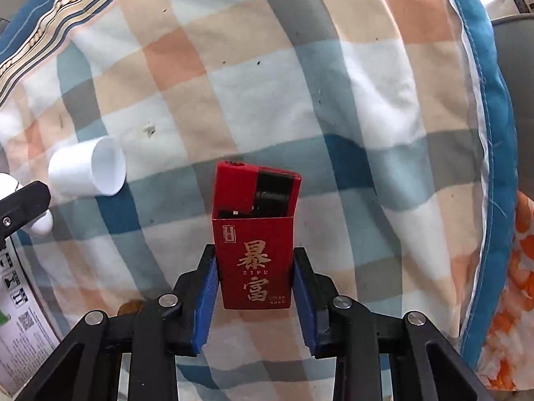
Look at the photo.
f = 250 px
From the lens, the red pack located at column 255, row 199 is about 10.7 cm away.
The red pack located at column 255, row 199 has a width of 3.5 cm.
